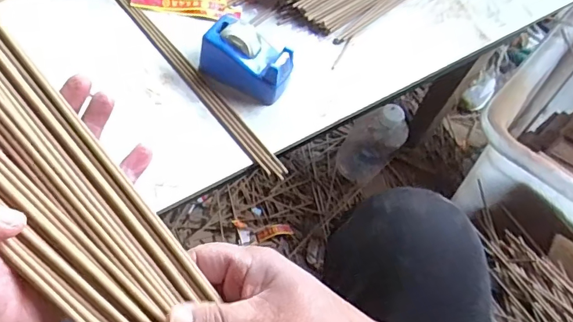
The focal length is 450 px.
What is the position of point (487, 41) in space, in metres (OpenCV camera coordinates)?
(0.249, -0.153, 0.623)

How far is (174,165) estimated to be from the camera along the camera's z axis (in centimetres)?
44.5

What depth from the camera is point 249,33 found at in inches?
19.17

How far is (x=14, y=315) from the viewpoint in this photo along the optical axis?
0.20m

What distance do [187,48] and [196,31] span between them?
0.098ft

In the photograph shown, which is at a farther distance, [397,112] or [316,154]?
[316,154]

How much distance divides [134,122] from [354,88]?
0.25m

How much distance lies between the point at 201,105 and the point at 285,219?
465 mm

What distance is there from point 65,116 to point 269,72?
0.27m

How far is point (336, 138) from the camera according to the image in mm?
1009

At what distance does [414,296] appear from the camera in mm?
435

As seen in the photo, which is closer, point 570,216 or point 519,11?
point 519,11

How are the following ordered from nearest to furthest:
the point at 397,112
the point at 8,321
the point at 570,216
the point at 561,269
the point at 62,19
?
the point at 8,321
the point at 62,19
the point at 561,269
the point at 570,216
the point at 397,112

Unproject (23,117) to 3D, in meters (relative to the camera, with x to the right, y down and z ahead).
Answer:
(-0.146, -0.024, 0.231)

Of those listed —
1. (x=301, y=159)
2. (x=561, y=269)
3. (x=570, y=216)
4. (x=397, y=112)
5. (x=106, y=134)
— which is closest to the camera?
(x=106, y=134)

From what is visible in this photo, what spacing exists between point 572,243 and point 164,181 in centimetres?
59.6

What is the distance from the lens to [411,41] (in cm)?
59.3

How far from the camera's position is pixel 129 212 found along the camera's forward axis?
0.25m

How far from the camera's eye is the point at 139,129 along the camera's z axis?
1.498 feet

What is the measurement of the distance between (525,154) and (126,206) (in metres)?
0.62

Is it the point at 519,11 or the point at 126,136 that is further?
the point at 519,11

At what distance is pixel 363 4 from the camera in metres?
0.61

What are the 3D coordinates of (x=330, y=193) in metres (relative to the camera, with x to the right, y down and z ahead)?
(0.080, 0.065, 0.942)
